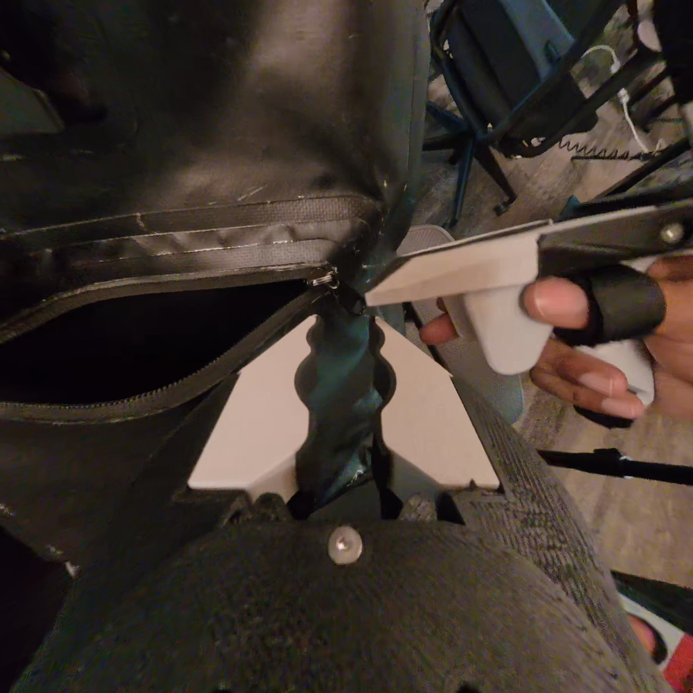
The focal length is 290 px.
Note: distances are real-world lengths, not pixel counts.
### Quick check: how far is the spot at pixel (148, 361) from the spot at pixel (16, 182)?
~8.9 cm

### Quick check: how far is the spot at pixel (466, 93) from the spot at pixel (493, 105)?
~13.8 cm

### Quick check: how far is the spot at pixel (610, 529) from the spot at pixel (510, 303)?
~162.4 cm

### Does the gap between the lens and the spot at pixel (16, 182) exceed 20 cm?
no

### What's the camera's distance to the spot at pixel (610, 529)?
~116.5 cm

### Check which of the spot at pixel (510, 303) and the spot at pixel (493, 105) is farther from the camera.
the spot at pixel (493, 105)

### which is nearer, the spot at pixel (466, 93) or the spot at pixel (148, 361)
the spot at pixel (148, 361)

